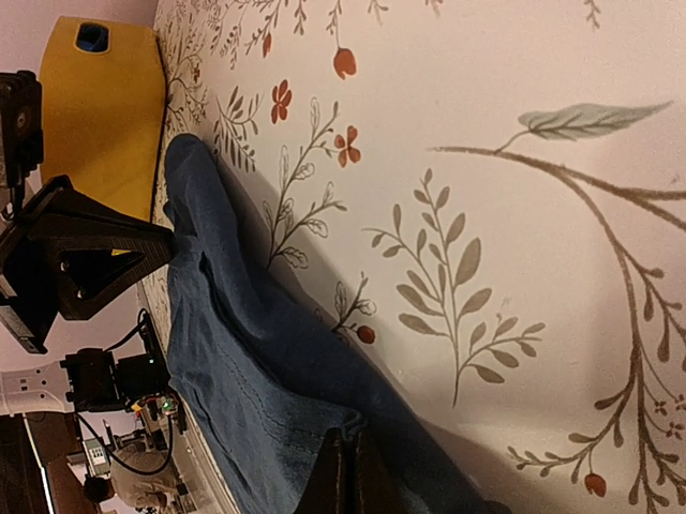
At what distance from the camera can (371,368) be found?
0.107 m

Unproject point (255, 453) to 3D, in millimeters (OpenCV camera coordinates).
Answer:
(-41, 91, 148)

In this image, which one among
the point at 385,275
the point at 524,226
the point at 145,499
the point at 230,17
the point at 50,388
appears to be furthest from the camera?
the point at 145,499

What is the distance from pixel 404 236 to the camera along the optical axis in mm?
91

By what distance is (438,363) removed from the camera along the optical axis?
87mm

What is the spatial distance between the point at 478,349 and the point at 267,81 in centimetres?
12.6

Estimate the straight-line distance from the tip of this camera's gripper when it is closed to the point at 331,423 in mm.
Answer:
9

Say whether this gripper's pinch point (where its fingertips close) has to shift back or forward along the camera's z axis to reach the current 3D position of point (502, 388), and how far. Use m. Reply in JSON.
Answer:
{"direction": "back", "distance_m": 0.021}

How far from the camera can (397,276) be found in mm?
95

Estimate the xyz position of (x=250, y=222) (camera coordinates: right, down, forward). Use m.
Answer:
(-0.043, -0.015, 0.162)

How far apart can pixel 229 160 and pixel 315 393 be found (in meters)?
0.122

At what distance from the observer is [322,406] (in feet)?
0.335

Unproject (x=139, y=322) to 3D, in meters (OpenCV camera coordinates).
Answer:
(-0.330, 0.109, 0.519)

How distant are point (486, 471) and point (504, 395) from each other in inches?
0.94

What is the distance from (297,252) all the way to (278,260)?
0.016 m

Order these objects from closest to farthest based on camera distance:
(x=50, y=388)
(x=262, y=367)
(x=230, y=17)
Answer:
(x=262, y=367), (x=230, y=17), (x=50, y=388)

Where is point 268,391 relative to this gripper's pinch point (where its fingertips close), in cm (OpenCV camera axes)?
(-2.7, -0.7, 2.0)

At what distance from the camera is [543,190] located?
2.41 inches

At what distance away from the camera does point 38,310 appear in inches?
6.04

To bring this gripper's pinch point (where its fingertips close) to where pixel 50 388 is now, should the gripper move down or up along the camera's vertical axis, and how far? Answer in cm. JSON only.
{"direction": "down", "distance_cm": 12.0}

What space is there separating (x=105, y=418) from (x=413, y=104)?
4153 millimetres

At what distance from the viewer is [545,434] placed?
6.4 centimetres

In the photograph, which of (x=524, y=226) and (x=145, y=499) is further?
(x=145, y=499)

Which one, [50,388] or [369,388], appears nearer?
[369,388]

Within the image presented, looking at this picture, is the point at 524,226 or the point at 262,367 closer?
the point at 524,226

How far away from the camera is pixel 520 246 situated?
6.7cm

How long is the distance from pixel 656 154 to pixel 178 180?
0.200 meters
